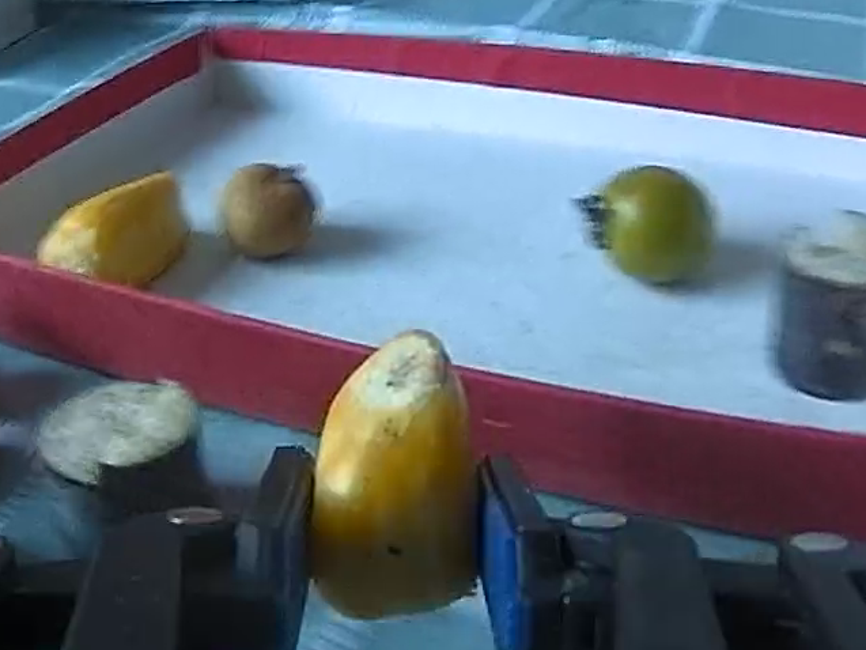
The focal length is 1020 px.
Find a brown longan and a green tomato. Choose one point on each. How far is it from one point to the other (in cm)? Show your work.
Brown longan: pixel (269, 210), depth ≈ 30.0 cm
Green tomato: pixel (654, 223), depth ≈ 27.3 cm
Offset across the image ≈ 10.9 cm
Depth offset = 30.0 - 27.3 = 2.7 cm
Distance = √(offset across the image² + depth offset²) = √(10.9² + 2.7²) = 11.2 cm
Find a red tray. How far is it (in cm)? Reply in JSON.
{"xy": [702, 437], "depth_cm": 18.7}
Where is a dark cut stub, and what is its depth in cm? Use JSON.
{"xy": [840, 301], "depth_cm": 22.1}
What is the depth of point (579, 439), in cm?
20.0
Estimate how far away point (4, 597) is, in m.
0.08
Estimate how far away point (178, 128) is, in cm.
40.8
